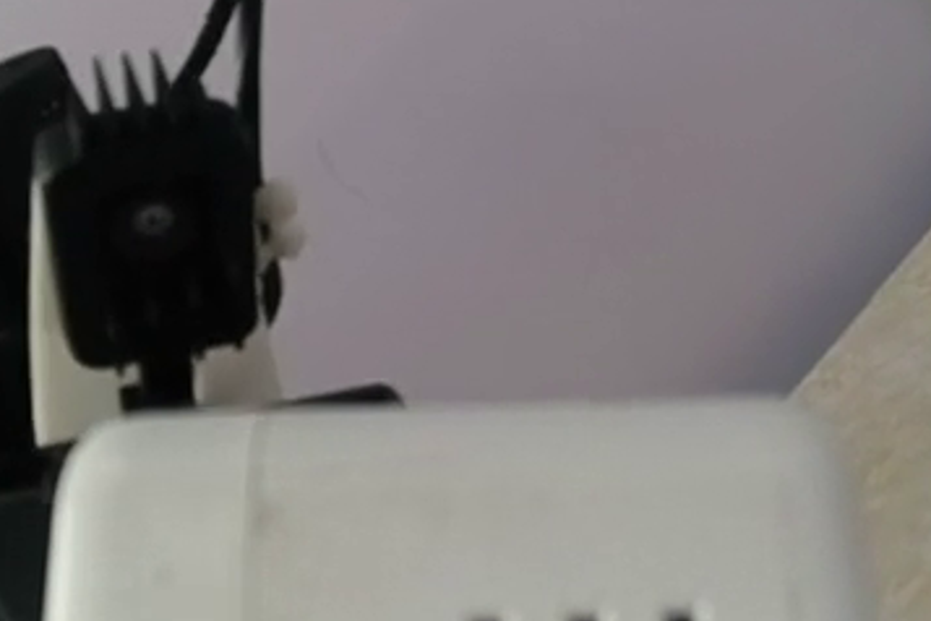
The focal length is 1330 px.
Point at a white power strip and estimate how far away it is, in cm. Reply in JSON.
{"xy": [507, 577], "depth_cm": 8.3}
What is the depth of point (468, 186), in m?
0.78
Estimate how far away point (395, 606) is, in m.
0.08
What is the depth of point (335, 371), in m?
0.75
